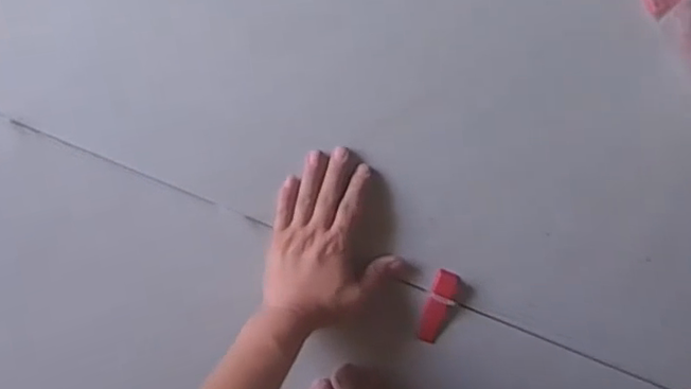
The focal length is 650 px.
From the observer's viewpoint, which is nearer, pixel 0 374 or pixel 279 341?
pixel 279 341

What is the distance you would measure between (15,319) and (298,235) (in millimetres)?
328

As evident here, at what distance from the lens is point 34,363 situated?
722mm

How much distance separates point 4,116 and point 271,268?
0.32 m

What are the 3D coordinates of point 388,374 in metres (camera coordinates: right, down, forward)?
(0.046, 0.190, 0.686)

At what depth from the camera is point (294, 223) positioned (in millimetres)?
651

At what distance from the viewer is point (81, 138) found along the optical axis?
0.71m

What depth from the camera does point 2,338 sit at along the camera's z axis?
71.7cm

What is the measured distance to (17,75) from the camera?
0.70 m

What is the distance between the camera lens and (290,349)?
1.954 feet

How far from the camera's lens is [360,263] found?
0.66 m

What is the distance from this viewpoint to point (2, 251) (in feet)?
2.33

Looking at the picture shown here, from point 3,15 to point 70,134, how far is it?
138mm

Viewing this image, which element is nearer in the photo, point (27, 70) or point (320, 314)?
point (320, 314)

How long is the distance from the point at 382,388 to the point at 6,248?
0.42 meters

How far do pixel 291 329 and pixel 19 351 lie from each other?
0.33m

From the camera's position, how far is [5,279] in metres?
0.71

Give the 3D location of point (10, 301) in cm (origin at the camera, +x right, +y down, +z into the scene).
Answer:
(-35.7, 11.4, 71.6)

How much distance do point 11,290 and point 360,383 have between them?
0.39 metres

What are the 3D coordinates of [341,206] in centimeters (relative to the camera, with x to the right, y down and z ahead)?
(-0.3, 1.2, 64.7)
